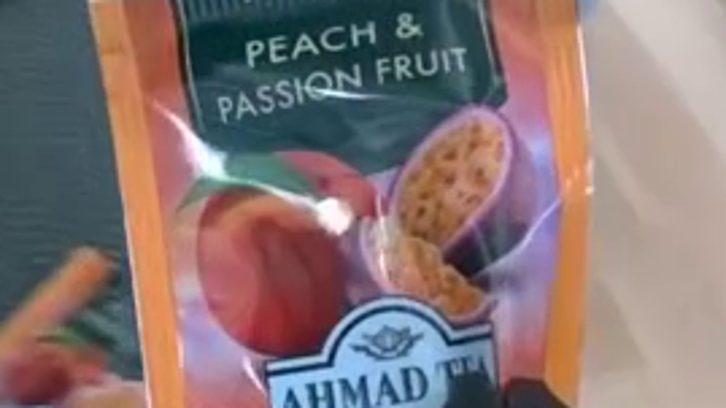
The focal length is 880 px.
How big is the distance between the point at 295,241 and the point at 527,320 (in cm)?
3.3

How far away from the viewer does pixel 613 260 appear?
1.094 feet

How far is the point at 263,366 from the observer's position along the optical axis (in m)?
0.116

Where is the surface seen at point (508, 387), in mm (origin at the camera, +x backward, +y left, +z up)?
(-99, -17, -21)

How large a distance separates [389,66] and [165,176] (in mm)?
34

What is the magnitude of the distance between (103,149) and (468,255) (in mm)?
231

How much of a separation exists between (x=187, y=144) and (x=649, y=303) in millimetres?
244

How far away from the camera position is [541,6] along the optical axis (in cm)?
12.1

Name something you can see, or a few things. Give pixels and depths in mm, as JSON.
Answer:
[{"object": "orange sachet", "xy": [344, 225], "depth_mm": 118}]

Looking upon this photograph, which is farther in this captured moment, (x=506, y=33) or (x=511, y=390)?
(x=506, y=33)

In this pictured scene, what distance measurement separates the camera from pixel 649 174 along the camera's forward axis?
0.369m

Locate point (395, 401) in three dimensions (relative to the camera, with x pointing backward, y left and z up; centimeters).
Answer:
(-11.4, -0.4, -2.6)

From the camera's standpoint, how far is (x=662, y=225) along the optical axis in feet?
1.149

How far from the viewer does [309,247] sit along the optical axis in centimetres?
11.8

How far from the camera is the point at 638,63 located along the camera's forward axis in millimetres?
417

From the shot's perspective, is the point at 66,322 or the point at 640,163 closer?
the point at 66,322

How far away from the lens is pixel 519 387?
9.8 cm

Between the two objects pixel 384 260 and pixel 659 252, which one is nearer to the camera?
pixel 384 260
